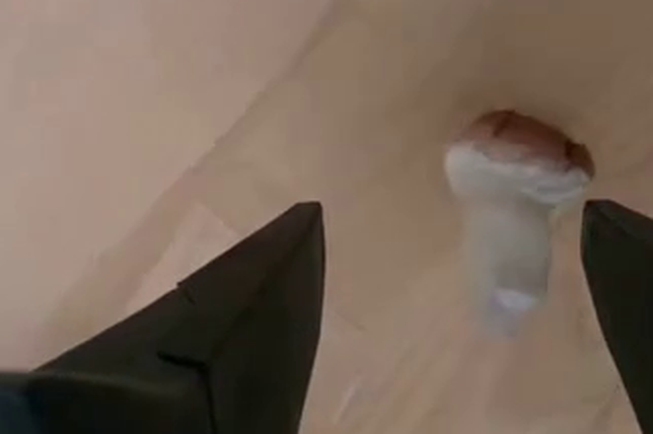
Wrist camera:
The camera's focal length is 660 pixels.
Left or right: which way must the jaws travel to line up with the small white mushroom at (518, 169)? With respect to the fingers, the small white mushroom at (518, 169) is located on the right.
